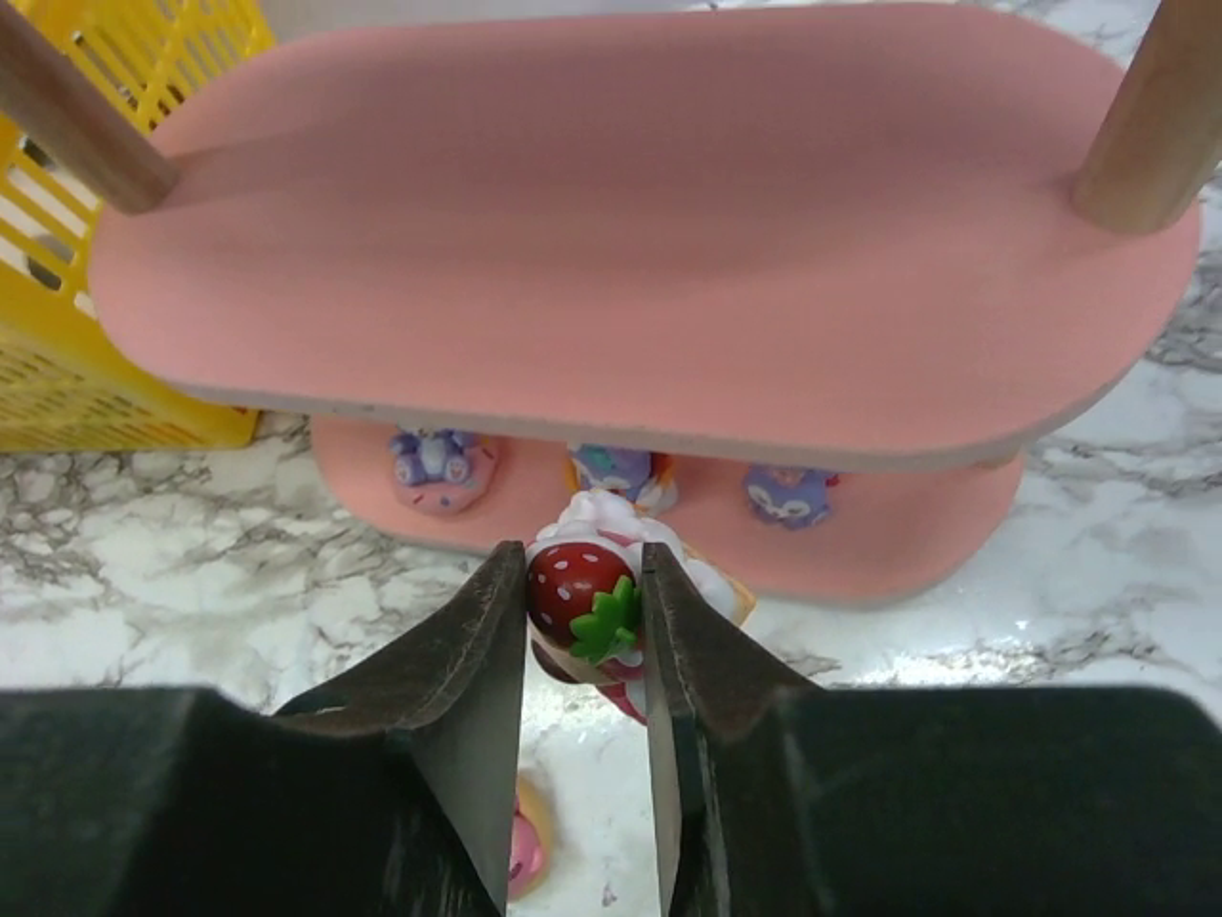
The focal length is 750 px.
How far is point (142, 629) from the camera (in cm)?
45.3
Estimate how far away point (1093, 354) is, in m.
0.20
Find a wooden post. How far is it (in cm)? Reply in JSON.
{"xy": [48, 96], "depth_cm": 25.7}
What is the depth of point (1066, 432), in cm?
38.7
